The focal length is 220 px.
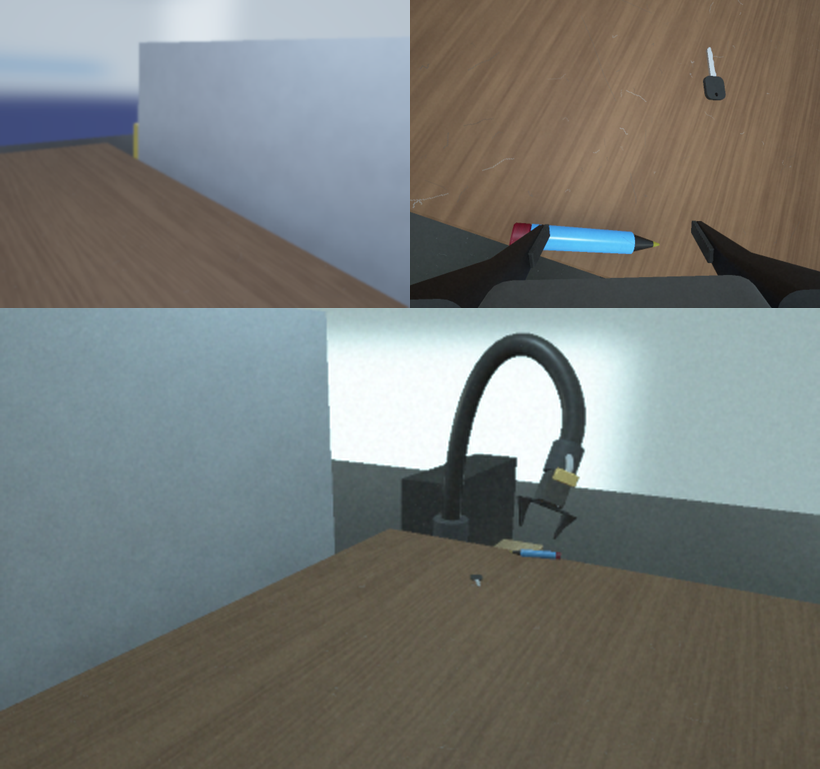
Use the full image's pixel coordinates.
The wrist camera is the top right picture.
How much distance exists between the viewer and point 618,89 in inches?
7.40

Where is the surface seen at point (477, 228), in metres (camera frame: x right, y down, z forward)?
(-0.088, 0.048, 0.144)

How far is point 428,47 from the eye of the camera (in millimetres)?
147

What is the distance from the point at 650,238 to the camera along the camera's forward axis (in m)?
0.18

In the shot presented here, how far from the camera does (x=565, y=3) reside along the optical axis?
18.1 cm

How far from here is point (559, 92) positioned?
0.17m

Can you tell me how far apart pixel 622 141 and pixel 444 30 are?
145 mm

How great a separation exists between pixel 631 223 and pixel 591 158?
0.06m

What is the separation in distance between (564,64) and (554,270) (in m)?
0.89

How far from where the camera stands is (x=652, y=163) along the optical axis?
0.623 ft

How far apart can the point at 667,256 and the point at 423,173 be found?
0.18 metres

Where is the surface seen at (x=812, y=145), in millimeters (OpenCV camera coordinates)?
(243, -10, 265)

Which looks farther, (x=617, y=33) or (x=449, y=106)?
(x=617, y=33)

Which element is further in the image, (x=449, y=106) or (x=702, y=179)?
(x=702, y=179)

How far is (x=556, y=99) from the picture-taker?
0.557 feet

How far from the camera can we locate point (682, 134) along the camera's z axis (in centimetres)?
20.4
